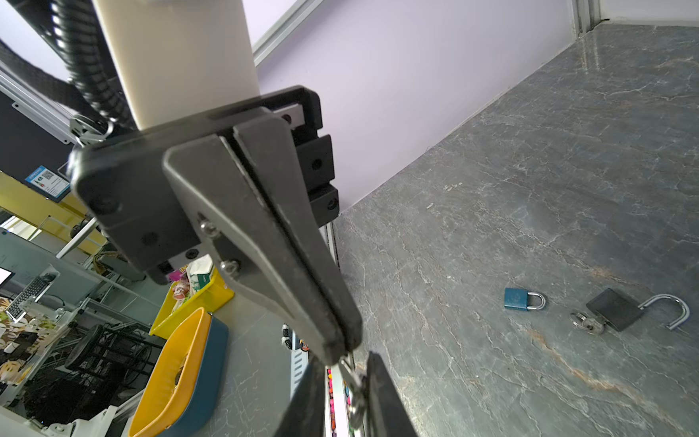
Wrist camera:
[request] Going by depth from the camera, is pixel [153, 390] the nearer one relative to pixel [188, 122]?
A: Yes
B: No
[reply] B
[request] What's the z-distance of pixel [578, 428] from the camera?
A: 25.4 cm
B: 6.6 cm
C: 12.9 cm
D: 3.3 cm
[reply] A
[request] What's the z-distance of pixel [355, 61] from the camera?
A: 58.0 cm
B: 36.0 cm
[reply] A
[request] If I'm looking through this camera, how far away is pixel [224, 333]?
A: 66.6 cm
B: 98.8 cm
[reply] A
